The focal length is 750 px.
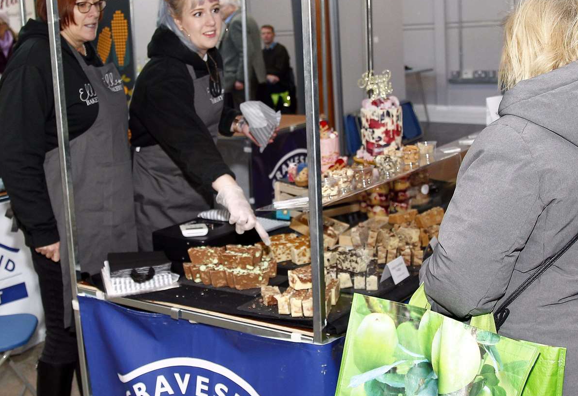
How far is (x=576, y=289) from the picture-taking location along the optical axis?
1547 mm

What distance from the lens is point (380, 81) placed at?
2942 millimetres

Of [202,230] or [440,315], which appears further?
[202,230]

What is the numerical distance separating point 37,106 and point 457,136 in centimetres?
779

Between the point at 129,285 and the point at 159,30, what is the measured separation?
3.26ft

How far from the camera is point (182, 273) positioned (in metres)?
2.54

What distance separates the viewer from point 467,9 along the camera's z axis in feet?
35.8

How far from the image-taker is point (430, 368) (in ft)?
5.24

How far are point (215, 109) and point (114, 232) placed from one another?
2.07ft

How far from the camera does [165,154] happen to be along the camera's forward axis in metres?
2.98

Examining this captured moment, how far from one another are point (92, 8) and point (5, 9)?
9.17 meters

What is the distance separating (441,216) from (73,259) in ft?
4.31

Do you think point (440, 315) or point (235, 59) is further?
point (235, 59)

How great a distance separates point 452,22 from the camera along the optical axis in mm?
11117

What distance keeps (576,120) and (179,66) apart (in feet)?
5.44

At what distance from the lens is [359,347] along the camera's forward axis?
65.8 inches

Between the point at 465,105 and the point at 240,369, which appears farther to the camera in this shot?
the point at 465,105

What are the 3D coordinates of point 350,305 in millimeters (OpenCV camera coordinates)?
(178, 310, 2188)

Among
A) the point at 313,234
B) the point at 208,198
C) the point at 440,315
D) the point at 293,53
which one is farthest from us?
the point at 293,53

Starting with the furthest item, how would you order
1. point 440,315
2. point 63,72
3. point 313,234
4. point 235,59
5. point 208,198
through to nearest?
point 235,59, point 208,198, point 63,72, point 313,234, point 440,315

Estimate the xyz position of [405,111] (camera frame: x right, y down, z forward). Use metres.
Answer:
(1.01, -0.74, 6.50)

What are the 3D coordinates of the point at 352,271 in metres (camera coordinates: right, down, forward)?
(0.20, 0.22, 2.32)

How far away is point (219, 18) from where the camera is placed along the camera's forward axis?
2836mm
